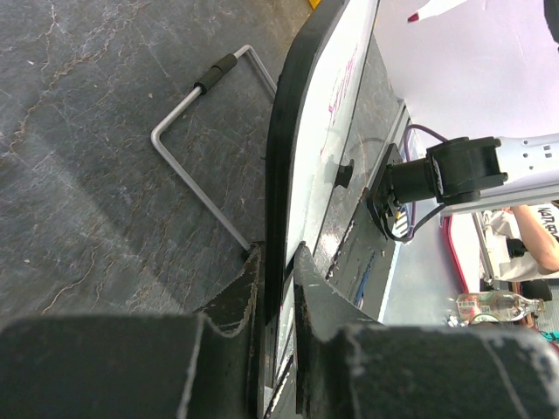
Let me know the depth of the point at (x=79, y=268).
Roughly 0.160 m
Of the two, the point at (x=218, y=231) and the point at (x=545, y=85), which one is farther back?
The point at (x=545, y=85)
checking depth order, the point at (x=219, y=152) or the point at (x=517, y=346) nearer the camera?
The point at (x=517, y=346)
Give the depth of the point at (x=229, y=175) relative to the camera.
Roughly 0.255 m
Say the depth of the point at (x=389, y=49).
Roughly 0.690 m
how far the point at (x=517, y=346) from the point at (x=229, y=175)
Roughly 0.234 m
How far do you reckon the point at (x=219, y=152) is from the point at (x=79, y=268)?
Roughly 0.125 m
